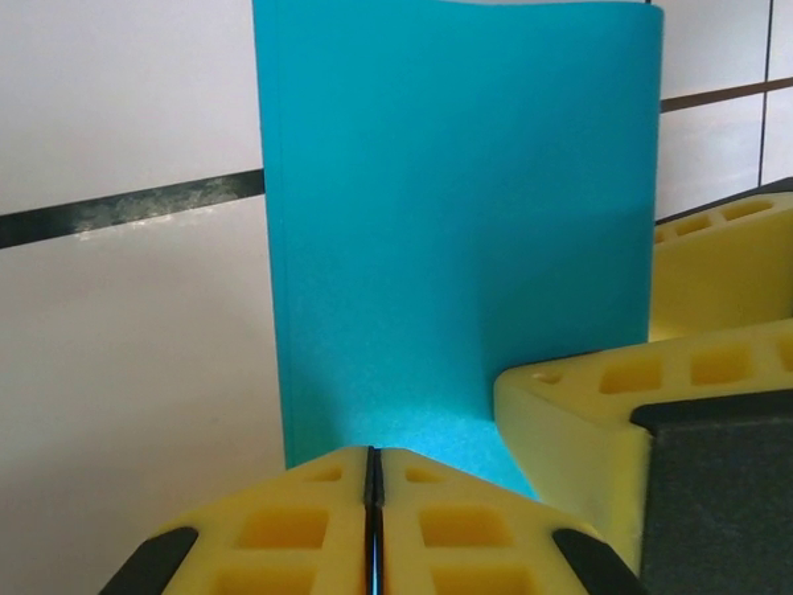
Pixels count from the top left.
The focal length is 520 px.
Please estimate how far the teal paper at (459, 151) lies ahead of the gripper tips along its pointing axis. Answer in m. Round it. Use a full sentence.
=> The teal paper at (459, 151) lies ahead of the gripper tips, along the gripper axis, by 0.03 m.
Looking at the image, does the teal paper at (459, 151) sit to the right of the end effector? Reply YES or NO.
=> YES
